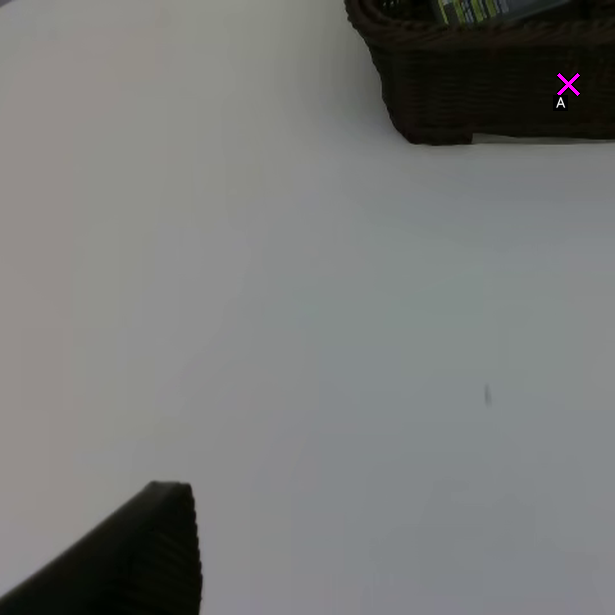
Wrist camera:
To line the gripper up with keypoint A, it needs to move 99 mm right.
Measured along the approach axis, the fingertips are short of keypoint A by 402 mm.
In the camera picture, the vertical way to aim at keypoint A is up.
